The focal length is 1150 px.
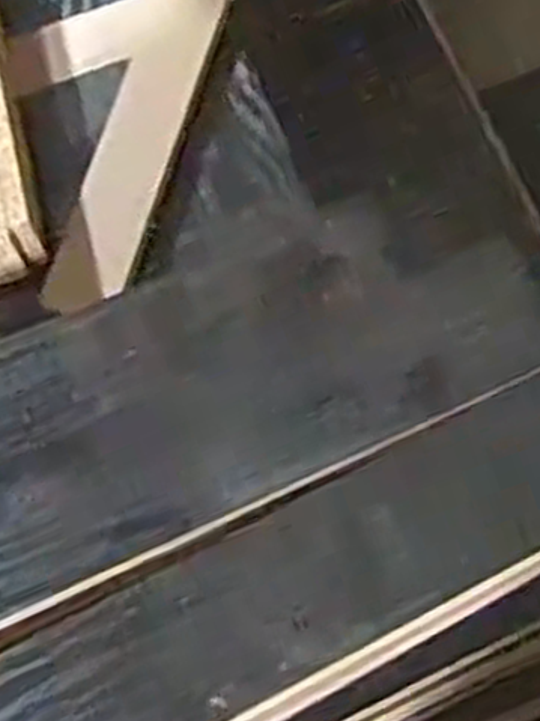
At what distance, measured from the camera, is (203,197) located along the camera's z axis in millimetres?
877

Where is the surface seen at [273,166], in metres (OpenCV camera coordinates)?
(0.003, -0.149, 0.896)

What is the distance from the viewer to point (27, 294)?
86.6 centimetres

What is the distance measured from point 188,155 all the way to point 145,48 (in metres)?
0.10

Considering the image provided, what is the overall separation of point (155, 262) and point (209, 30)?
0.20m

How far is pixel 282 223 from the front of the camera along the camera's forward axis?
88.8 cm

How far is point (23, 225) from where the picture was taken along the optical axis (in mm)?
822

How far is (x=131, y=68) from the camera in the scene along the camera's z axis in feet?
3.00

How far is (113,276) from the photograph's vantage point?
843mm

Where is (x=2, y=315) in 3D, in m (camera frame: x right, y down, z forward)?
(-0.196, -0.032, 0.862)

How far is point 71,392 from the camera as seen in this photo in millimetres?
491

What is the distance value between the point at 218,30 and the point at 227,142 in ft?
0.30

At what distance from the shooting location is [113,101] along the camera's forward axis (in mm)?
907

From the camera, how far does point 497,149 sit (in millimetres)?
1019

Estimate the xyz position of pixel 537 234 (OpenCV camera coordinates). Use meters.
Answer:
(0.237, -0.111, 1.007)
